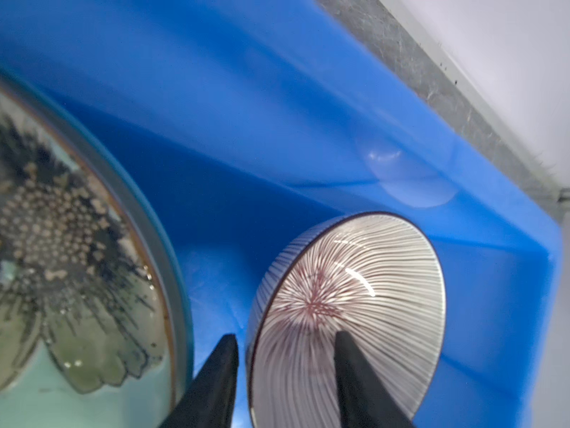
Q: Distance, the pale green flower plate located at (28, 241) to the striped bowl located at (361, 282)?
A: I get 15 cm.
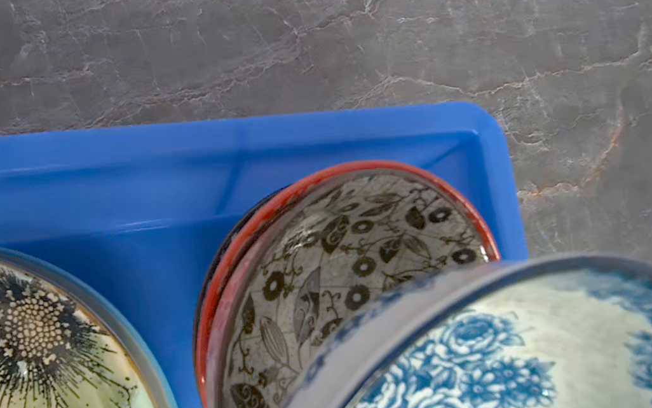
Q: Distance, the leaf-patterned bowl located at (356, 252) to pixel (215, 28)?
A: I get 17 cm.
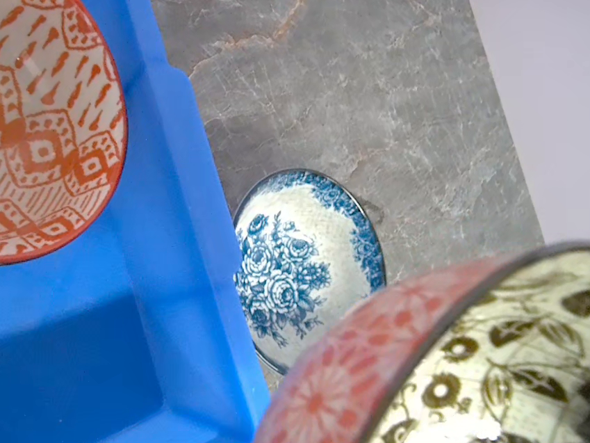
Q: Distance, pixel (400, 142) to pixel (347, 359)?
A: I get 38 cm.
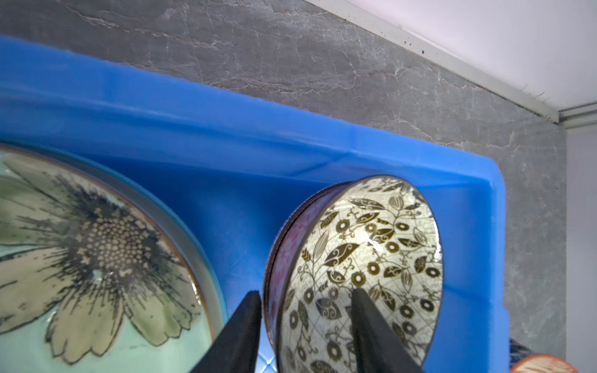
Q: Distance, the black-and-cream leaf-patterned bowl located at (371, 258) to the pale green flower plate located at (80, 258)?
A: I get 17 cm.
